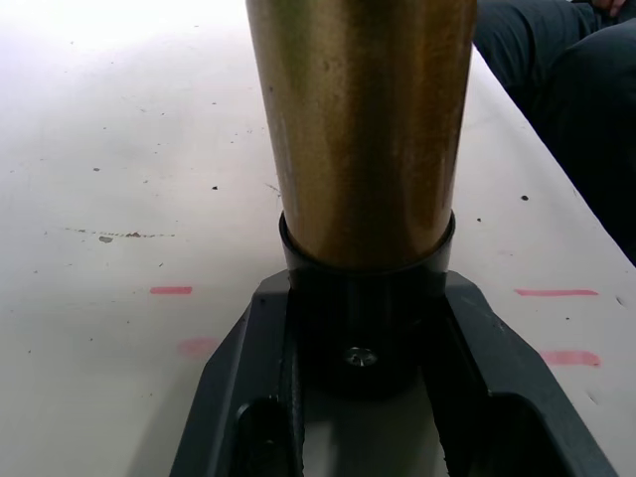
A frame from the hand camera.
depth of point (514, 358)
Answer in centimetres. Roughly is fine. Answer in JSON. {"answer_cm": 6}
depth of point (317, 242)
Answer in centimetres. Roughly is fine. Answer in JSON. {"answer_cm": 6}
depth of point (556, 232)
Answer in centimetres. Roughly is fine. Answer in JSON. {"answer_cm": 12}
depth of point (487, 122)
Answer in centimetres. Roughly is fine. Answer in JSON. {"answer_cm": 17}
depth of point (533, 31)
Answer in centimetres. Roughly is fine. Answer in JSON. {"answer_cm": 72}
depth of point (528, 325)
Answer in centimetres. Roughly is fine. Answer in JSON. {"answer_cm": 10}
